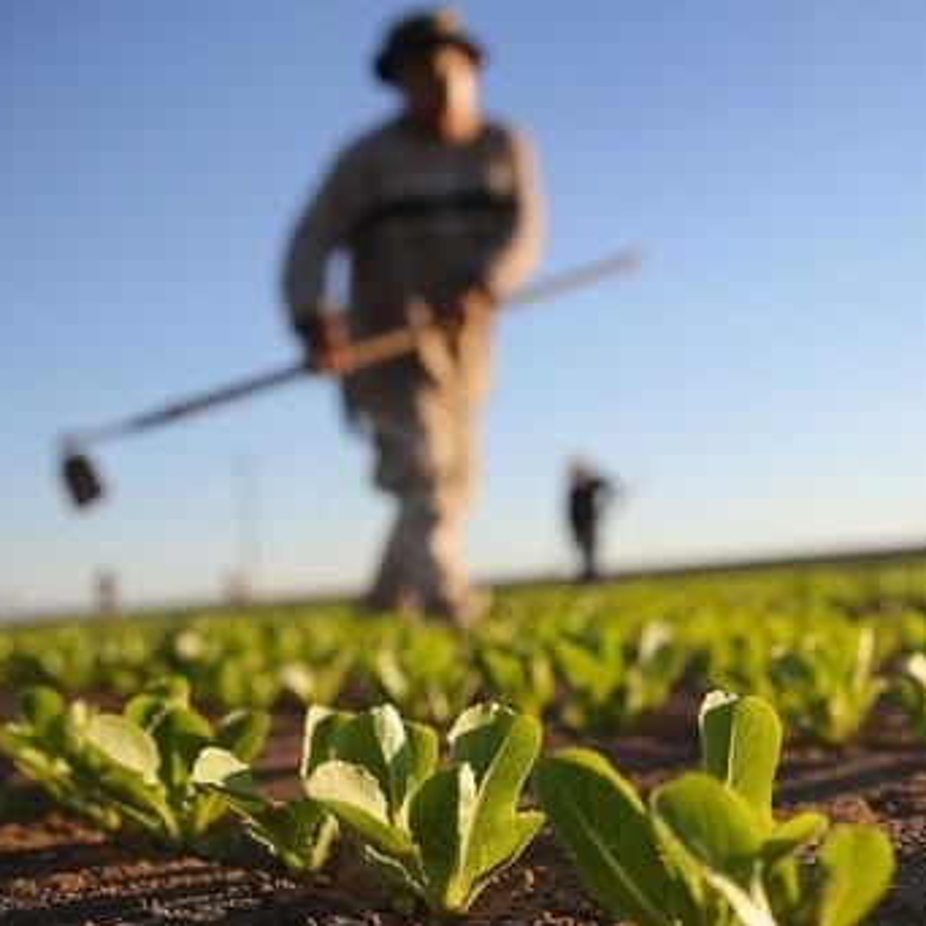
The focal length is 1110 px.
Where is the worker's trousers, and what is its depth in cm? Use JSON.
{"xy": [426, 469], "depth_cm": 303.8}
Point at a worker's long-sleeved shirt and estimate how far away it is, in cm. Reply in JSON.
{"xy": [418, 223], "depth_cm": 306.6}
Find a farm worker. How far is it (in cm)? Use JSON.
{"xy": [418, 266], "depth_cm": 310.5}
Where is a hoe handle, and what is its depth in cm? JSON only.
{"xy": [358, 353], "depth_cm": 280.0}
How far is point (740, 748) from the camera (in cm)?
94.0
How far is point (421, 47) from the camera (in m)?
2.926
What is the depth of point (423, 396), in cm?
305.6
